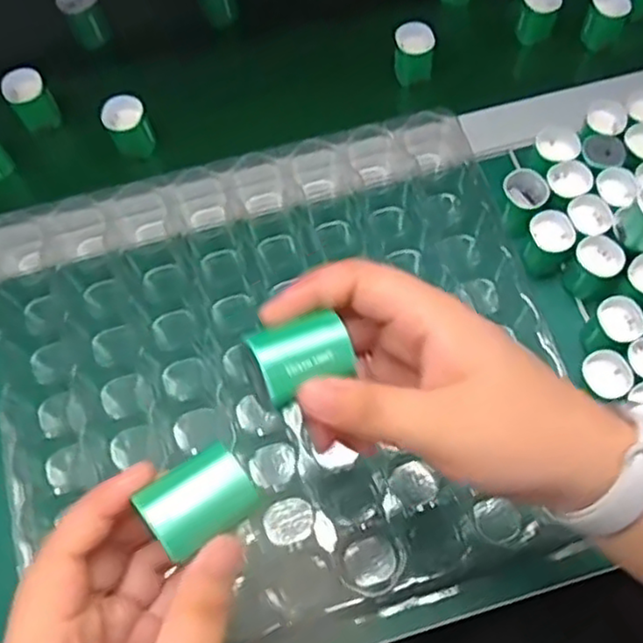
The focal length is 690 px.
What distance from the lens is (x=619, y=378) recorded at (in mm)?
408

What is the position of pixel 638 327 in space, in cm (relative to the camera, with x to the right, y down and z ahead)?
(19.9, 0.3, 41.8)

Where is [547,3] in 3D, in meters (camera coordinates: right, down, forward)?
(0.178, -0.248, 0.542)

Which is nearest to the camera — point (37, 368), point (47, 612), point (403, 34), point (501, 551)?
point (47, 612)

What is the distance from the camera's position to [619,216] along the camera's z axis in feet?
1.428

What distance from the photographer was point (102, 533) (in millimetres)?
238

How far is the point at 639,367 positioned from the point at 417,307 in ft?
0.748

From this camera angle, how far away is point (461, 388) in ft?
0.787

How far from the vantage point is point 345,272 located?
0.263 meters

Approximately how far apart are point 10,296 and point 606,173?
15.88 inches

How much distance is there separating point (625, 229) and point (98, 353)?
13.92 inches

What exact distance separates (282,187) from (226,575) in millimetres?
303

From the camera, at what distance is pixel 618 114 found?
0.482 metres

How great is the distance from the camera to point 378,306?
0.858 ft

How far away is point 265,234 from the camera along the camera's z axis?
1.607 ft

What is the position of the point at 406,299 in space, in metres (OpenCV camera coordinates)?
(0.033, -0.008, 0.260)

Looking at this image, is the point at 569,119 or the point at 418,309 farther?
the point at 569,119

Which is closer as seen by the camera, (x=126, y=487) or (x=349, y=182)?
(x=126, y=487)

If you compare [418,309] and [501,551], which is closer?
[418,309]

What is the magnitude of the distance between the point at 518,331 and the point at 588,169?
0.396 feet

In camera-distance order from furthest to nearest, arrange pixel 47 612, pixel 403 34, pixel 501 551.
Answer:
pixel 403 34
pixel 501 551
pixel 47 612

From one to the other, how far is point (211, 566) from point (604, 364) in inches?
11.38

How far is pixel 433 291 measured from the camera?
262mm
